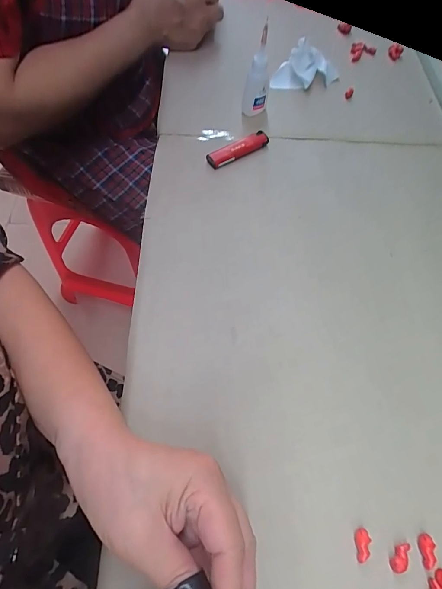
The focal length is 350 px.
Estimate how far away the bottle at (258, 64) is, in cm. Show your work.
Opposite edges: (267, 17), (251, 116)
True span ≈ 11.3 cm
Span in pixels = √((267 - 251)² + (116 - 17)²) = 100 px
Depth = focal length × true span / span in pixels = 350 × 11.3 / 100 = 39.6 cm
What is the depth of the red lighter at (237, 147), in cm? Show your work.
Opposite edges: (208, 163), (268, 136)
True span ≈ 7.3 cm
Span in pixels = √((268 - 208)² + (163 - 136)²) = 66 px
Depth = focal length × true span / span in pixels = 350 × 7.3 / 66 = 38.7 cm
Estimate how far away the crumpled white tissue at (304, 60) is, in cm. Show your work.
Opposite edges: (271, 77), (338, 77)
True span ≈ 8.7 cm
Span in pixels = 338 - 271 = 67 px
Depth = focal length × true span / span in pixels = 350 × 8.7 / 67 = 45.4 cm
